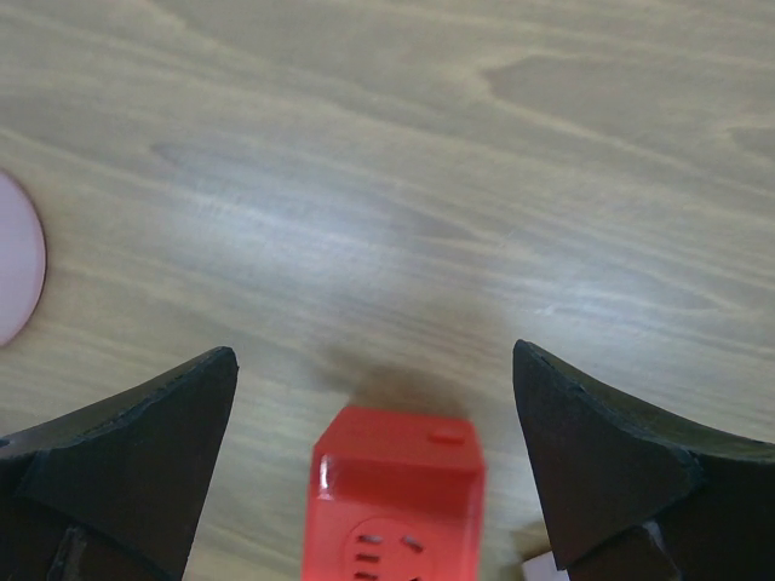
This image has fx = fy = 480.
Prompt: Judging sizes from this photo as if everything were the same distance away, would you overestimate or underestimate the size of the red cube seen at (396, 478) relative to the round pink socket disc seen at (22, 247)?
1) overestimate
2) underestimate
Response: 1

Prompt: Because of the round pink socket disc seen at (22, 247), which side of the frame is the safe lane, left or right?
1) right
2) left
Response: 1

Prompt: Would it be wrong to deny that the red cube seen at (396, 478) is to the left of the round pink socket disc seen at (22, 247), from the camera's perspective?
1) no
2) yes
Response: 1

